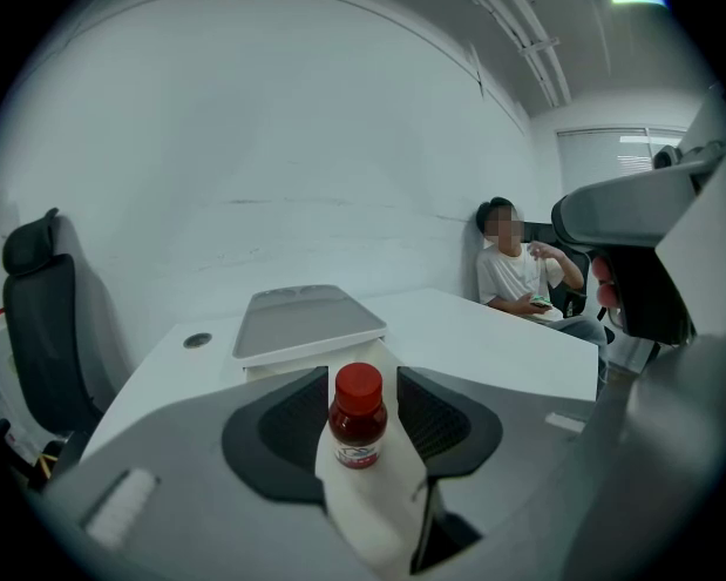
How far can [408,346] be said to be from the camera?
0.321 metres

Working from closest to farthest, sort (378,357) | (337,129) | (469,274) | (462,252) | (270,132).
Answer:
(378,357)
(270,132)
(337,129)
(462,252)
(469,274)

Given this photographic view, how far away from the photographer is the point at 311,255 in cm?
49.5

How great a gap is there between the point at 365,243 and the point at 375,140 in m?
0.359

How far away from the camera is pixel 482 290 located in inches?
35.43

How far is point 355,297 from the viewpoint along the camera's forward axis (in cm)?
59.9

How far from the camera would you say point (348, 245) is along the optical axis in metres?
0.541

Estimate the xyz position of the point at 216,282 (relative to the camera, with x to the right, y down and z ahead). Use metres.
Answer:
(-0.387, -0.019, 0.392)

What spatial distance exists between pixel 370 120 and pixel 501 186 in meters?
1.022

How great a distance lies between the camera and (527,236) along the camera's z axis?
0.863m

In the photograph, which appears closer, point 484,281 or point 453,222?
point 453,222

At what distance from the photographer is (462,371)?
24.7 cm

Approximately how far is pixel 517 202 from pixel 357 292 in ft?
5.102

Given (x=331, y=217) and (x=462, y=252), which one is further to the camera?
(x=462, y=252)

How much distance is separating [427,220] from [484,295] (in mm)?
586

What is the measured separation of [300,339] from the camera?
0.196 m

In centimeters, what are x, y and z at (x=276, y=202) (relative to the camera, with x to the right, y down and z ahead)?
(-23.1, -23.2, 41.3)

